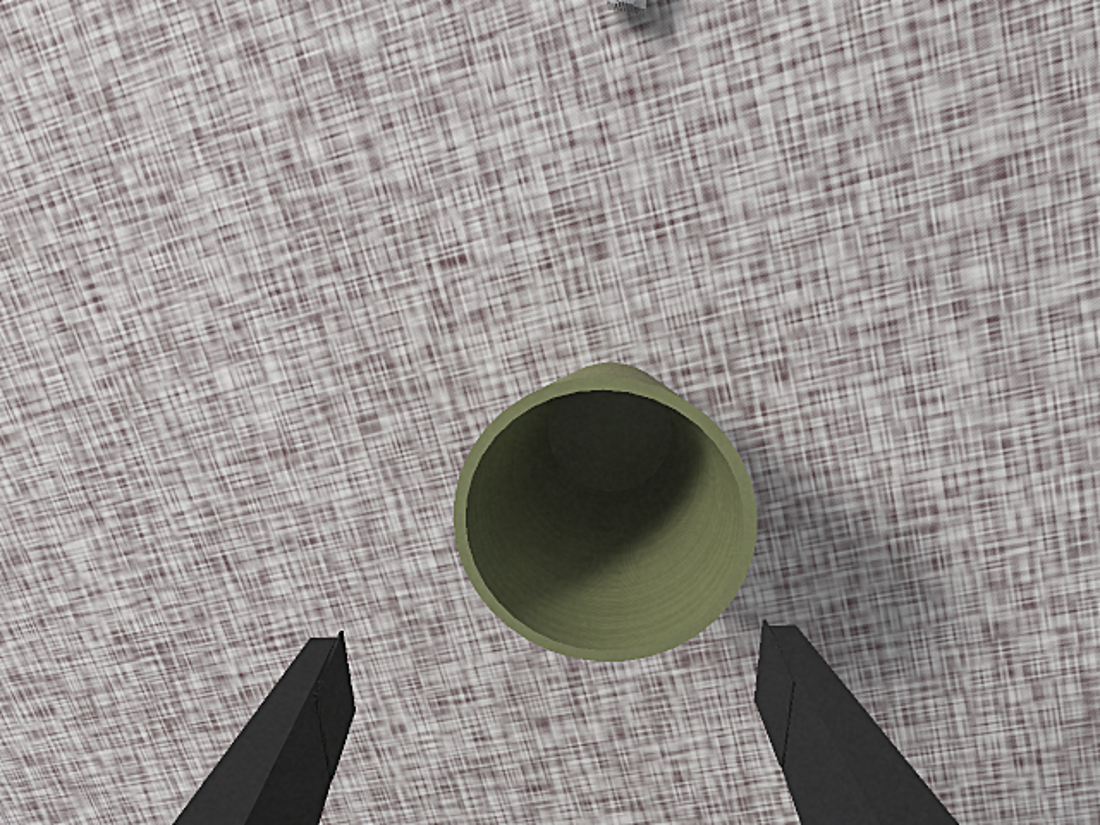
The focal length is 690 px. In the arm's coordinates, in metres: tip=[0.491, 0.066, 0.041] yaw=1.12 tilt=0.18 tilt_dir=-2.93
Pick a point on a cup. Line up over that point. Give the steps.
Cup: pixel (605, 516)
Going straight down, the gripper lands at: (590, 450)
Error right in the picture: about 0.006 m
Error up in the picture: about -0.017 m
Picture right, in the arm's axes = (cos(yaw), sin(yaw)) = (cos(1.12), sin(1.12)) = (0.436, 0.900)
Picture up, in the arm's axes = (-sin(yaw), cos(yaw)) = (-0.900, 0.436)
Move = error right * picture right + error up * picture up = 0.006 * (0.436, 0.900) + (-0.017) * (-0.900, 0.436) = (0.018, -0.002) m
Target = tip + move = (0.491, 0.066) + (0.018, -0.002) = (0.509, 0.064) m
Distance to move = sqrt(0.018^2 + (-0.002)^2) = 0.018 m
Lined up already (within 0.02 m)? 0.018 < 0.02, so yes
